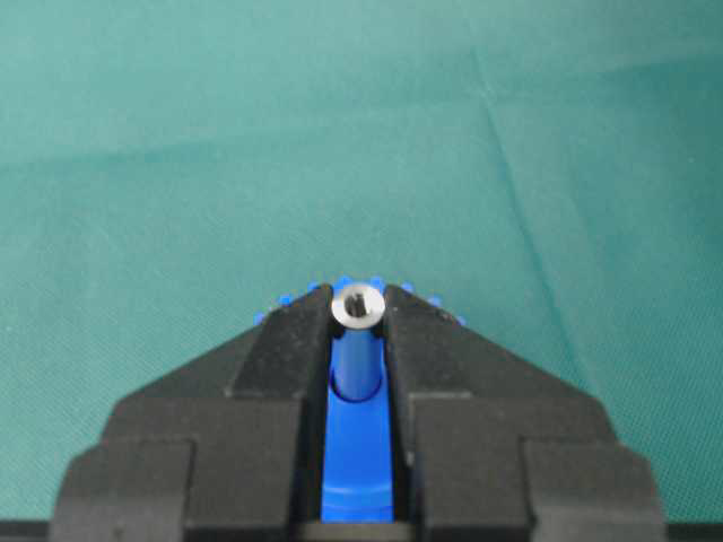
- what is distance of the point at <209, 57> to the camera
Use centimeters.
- ~31.1 cm
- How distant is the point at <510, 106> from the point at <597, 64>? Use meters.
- ~0.044 m
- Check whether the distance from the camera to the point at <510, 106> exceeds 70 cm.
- no
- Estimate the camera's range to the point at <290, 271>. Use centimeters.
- ~25.8 cm
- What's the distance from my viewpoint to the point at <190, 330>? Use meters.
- ~0.247 m
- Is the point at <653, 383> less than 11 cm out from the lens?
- no
